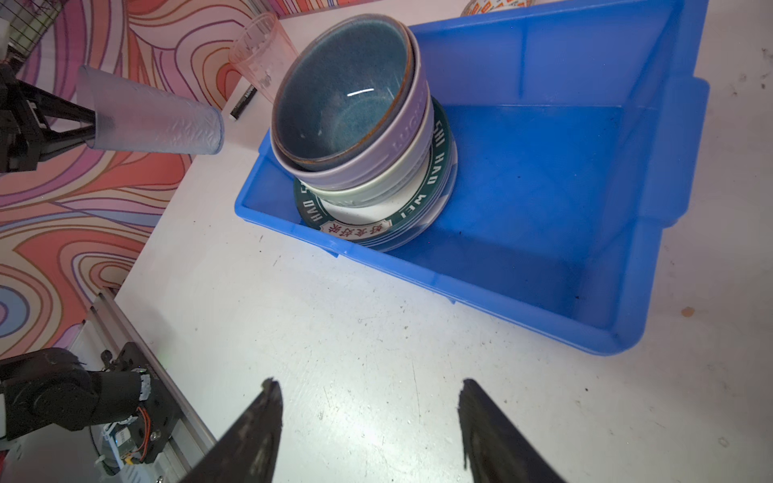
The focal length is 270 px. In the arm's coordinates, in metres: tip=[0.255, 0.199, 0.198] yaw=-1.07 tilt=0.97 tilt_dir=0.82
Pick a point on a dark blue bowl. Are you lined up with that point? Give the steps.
Dark blue bowl: at (344, 87)
Spot straight below the gripper: (452, 382)
Gap right in the image ≈ -0.059 m
Gap up in the image ≈ 0.267 m
Image right, in the arm's axes = (cos(yaw), sin(yaw)) = (cos(-1.07), sin(-1.07)) = (0.480, -0.877)
Image up, in the arm's axes = (-sin(yaw), cos(yaw)) = (0.877, 0.480)
Move = gap right · image right + gap up · image up = -0.059 · (0.480, -0.877) + 0.267 · (0.877, 0.480) = (0.206, 0.180) m
Goal = tip + move = (0.255, 0.199) + (0.206, 0.180) = (0.461, 0.379) m
Distance to move = √(0.206² + 0.180²) = 0.274 m
Lined up (within 0.02 m)? 0.274 ≥ 0.02, so no
